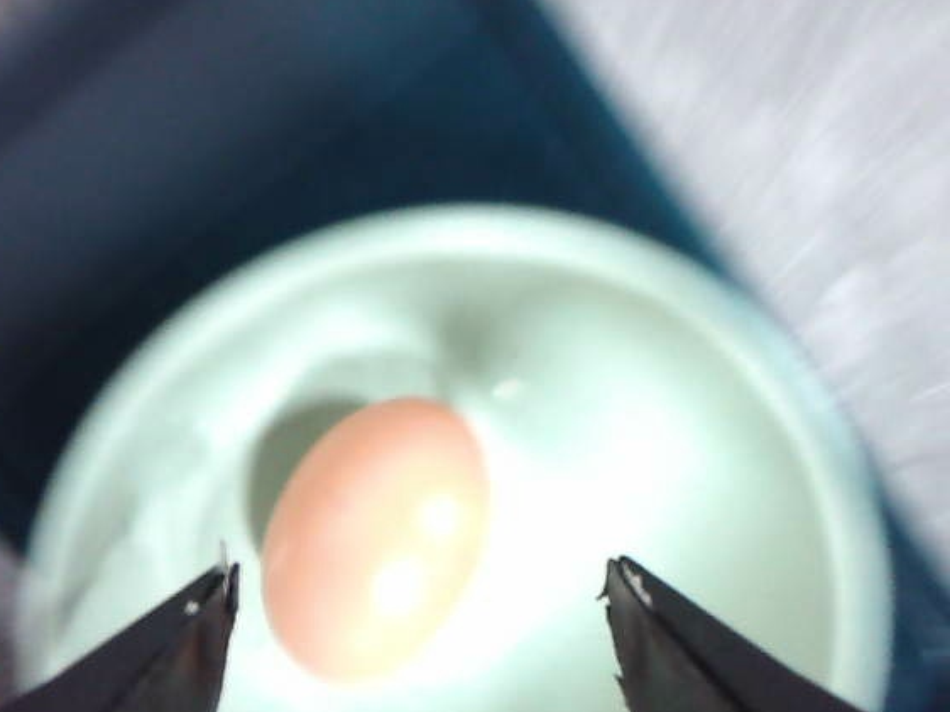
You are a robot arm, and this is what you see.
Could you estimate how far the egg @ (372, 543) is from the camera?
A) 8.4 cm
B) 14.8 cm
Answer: B)
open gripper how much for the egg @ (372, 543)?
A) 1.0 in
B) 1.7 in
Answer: B)
